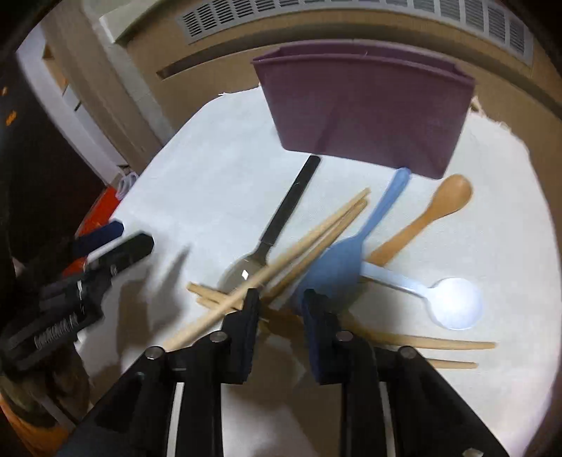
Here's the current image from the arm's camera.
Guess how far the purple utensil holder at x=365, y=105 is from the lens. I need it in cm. It's 13.7 centimeters away.
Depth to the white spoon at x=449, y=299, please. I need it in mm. Around 111 millimeters.
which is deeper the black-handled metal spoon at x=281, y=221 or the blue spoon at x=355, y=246 the black-handled metal spoon
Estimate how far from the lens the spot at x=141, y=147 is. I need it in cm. It's about 44.4 centimeters away.
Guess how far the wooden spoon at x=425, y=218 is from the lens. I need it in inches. Roughly 5.5 inches from the viewpoint.
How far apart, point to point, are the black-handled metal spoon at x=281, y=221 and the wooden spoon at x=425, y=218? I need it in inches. About 4.6 inches apart.
